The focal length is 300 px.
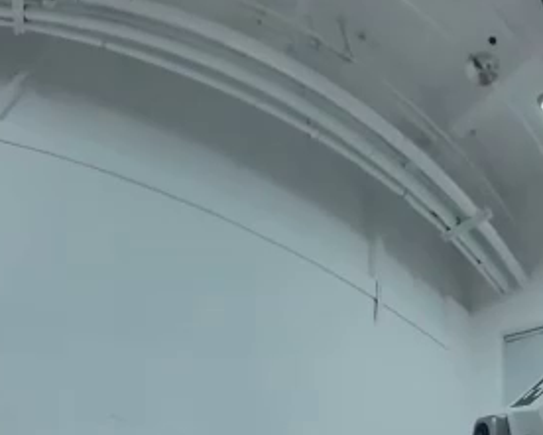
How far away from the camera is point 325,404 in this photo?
4.539 feet

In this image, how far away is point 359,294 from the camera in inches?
74.69

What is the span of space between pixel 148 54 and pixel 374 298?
1.885 meters

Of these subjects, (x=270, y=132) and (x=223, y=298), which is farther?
(x=270, y=132)

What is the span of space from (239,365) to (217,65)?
148.0cm

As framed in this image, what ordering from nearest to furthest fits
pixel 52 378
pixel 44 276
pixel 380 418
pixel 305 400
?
pixel 52 378 → pixel 44 276 → pixel 305 400 → pixel 380 418

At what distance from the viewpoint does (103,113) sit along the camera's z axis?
1.618 m

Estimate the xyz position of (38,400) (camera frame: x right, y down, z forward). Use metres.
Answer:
(-0.789, 0.622, 0.683)

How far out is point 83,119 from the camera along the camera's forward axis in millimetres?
1524

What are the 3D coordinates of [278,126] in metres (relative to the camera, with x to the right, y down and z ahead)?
(0.069, -0.651, 2.370)

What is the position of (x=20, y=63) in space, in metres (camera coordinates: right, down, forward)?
(-1.467, -1.198, 1.567)

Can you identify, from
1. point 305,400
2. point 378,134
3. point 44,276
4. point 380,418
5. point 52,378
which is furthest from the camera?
point 378,134

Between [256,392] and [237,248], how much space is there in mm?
705

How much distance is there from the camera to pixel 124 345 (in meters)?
0.987

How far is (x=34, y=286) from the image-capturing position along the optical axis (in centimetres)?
90.3

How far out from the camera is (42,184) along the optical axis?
1.170m

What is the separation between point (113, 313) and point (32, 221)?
575 mm

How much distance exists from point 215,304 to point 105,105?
1.350 metres

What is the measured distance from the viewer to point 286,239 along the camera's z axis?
69.84 inches

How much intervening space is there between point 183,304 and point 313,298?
0.746 m

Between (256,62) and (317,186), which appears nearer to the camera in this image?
(256,62)

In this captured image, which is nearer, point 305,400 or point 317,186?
point 305,400

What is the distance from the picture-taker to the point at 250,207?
1.758m
